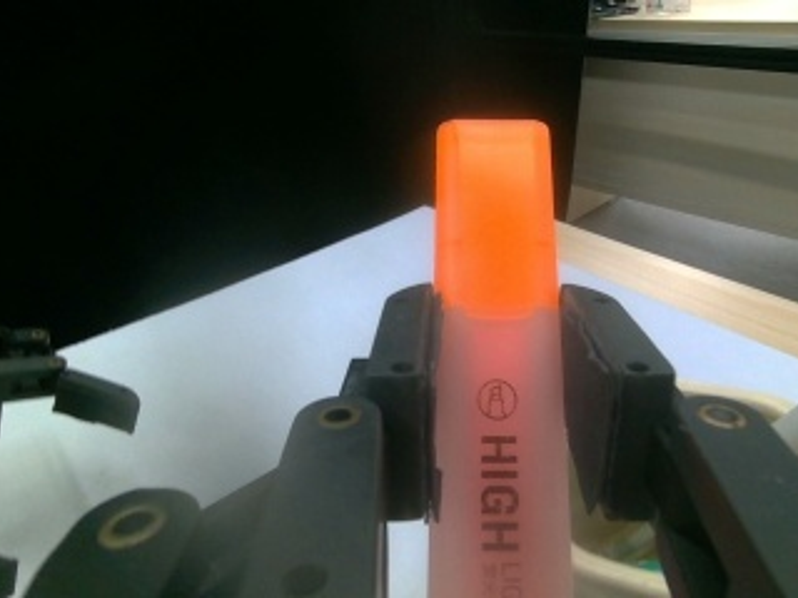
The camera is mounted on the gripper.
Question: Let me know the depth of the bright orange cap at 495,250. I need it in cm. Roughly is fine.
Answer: 8 centimetres

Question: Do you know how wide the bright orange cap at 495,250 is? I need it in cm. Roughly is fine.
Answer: 2 centimetres

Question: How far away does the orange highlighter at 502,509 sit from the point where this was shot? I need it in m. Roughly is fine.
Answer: 0.07 metres

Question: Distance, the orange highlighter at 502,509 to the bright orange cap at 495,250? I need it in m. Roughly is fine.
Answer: 0.04 metres

